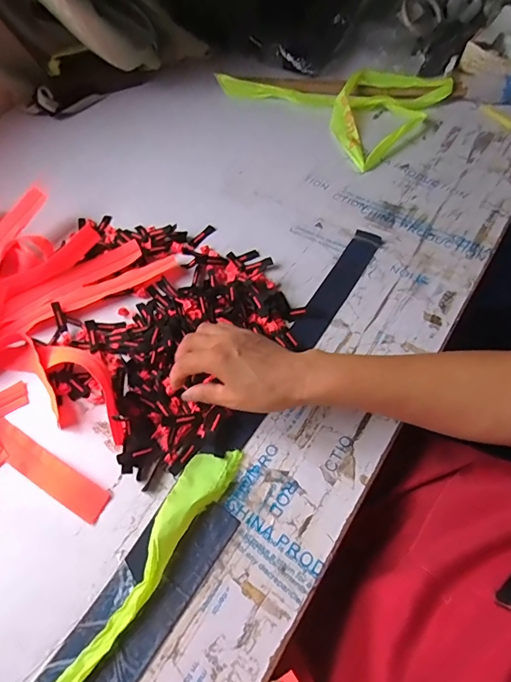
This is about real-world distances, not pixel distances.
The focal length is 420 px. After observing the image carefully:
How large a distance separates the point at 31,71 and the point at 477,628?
39.47 inches

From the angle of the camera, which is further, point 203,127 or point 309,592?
point 203,127

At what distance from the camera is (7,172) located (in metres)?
0.710

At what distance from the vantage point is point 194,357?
1.309 ft

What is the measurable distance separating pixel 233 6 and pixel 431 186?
599mm

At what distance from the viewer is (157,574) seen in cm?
38.6

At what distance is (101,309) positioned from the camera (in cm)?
55.7

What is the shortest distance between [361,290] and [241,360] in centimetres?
23.8

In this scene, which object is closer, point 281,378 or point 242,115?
point 281,378

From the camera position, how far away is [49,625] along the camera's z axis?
0.388 meters

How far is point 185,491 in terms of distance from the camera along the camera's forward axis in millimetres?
423

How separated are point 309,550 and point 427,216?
1.532ft

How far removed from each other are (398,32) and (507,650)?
2.974 feet

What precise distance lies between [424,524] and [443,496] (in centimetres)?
3.4

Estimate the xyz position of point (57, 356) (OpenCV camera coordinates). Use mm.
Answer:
(-234, 18, 497)

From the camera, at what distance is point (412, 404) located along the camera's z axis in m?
0.369

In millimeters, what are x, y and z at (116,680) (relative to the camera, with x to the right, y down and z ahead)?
(-120, 292, 362)

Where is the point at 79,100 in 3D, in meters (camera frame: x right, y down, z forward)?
(-0.334, -0.455, 0.797)

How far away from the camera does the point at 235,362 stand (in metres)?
0.383

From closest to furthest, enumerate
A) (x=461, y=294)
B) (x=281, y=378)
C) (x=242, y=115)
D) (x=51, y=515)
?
(x=281, y=378)
(x=51, y=515)
(x=461, y=294)
(x=242, y=115)

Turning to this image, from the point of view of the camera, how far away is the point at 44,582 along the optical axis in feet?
1.335

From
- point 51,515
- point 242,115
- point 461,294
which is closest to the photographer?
point 51,515
